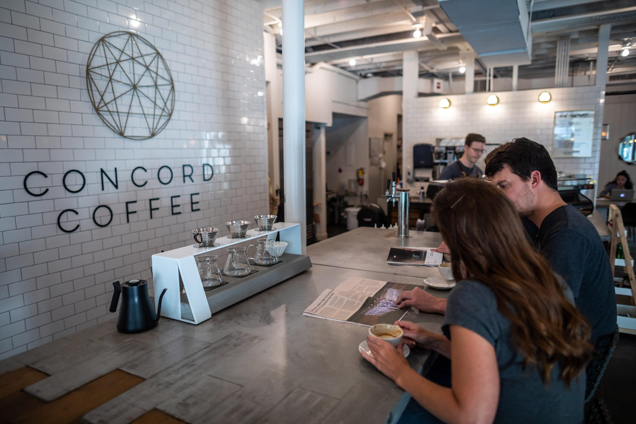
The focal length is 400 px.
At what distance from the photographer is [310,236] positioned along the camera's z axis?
312 inches

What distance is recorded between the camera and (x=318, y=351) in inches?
62.1

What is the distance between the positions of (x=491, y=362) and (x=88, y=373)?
1355 mm

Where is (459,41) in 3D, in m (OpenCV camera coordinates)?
(2.36, -2.83, 6.72)

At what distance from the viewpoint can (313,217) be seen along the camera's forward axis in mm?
8203

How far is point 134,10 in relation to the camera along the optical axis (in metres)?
3.35

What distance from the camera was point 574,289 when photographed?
1.63 metres

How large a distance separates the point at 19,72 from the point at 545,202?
3244 millimetres

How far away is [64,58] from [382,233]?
2.99 m

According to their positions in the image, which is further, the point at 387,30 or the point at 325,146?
the point at 325,146

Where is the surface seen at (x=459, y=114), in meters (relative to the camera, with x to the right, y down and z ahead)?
(2.71, -1.86, 7.70)

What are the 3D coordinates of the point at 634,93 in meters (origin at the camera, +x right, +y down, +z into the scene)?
(7.87, -2.93, 10.02)

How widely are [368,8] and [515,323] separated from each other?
213 inches

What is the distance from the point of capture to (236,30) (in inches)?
174

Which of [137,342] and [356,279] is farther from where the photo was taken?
[356,279]

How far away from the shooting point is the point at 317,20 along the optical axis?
5.94 meters

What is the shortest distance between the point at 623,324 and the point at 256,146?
4135mm

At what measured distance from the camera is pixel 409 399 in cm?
135

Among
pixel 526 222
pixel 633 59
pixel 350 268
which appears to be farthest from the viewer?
pixel 633 59

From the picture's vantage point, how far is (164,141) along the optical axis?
3.67m

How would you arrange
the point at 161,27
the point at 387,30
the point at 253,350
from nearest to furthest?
the point at 253,350 < the point at 161,27 < the point at 387,30

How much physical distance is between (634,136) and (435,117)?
5.93m

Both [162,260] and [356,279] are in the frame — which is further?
[356,279]
